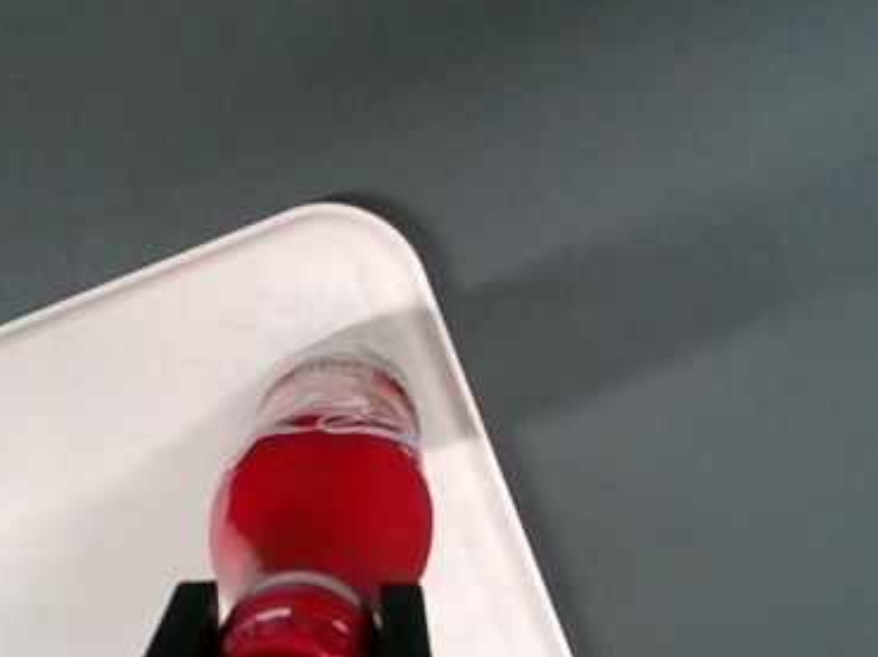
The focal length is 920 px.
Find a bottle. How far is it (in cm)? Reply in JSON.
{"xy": [323, 504], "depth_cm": 18.2}
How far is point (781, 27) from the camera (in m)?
0.298
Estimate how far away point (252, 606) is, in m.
0.139
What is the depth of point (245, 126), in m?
0.310
